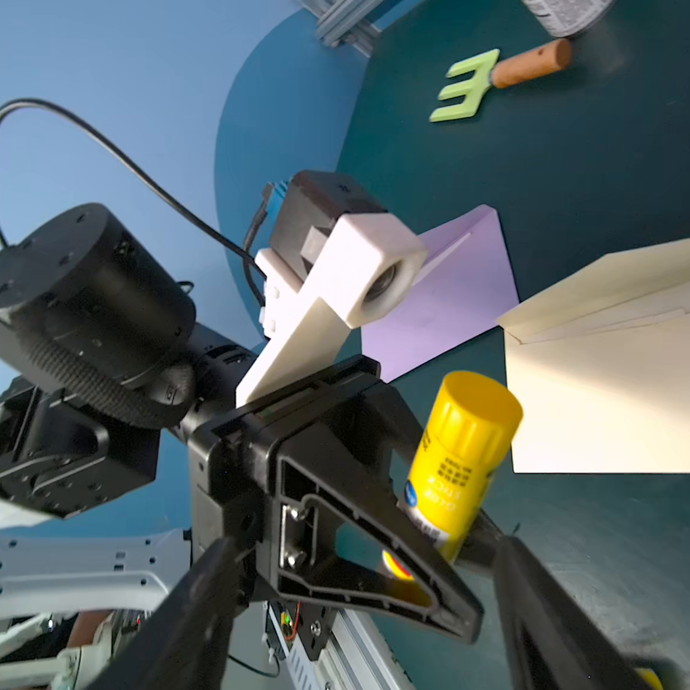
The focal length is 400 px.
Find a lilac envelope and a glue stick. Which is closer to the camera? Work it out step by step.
Lilac envelope: at (453, 305), depth ≈ 40.4 cm
Glue stick: at (477, 412), depth ≈ 11.2 cm
Compare the depths: 11.2 < 40.4
Answer: glue stick
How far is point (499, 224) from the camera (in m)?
0.382
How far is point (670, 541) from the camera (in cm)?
22.7
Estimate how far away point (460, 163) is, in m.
0.450
